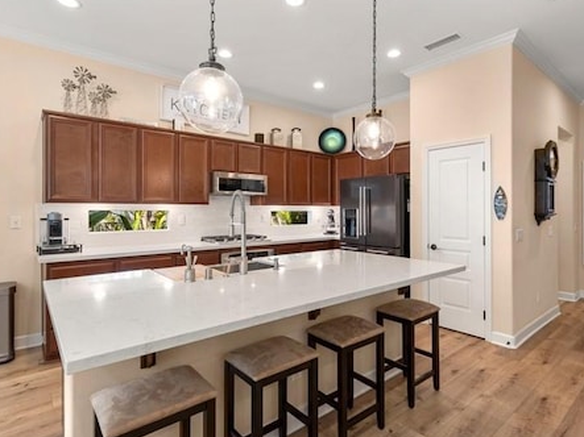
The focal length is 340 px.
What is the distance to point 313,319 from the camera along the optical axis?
220cm

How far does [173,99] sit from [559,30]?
419cm

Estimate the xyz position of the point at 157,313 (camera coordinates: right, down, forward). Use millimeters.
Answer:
(-557, 396, 1460)

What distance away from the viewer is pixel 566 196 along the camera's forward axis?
4.67 metres

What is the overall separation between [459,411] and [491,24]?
3.21 metres

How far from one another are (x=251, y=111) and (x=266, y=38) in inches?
67.8

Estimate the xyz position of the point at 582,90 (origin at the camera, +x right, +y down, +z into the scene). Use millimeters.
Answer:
(3992, -1768, 4556)

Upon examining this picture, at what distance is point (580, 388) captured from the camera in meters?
2.58

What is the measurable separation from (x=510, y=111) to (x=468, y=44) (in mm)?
813

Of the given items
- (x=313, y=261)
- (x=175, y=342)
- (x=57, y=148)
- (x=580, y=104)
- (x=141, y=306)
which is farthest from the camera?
(x=580, y=104)

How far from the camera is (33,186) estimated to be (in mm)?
3454

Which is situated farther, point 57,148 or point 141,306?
point 57,148

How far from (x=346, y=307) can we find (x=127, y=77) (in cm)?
357

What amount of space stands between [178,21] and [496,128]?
318 centimetres

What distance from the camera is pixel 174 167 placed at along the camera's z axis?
4093 mm

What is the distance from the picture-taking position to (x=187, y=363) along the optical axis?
5.69 feet

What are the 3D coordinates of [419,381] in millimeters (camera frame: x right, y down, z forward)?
(906, 1148, 2439)

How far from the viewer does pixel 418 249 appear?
13.3 feet

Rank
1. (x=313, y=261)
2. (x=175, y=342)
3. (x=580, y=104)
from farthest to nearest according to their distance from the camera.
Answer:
(x=580, y=104)
(x=313, y=261)
(x=175, y=342)

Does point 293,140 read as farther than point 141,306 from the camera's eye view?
Yes

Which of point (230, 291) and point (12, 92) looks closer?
point (230, 291)

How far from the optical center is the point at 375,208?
14.7 ft

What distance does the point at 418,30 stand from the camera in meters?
3.15
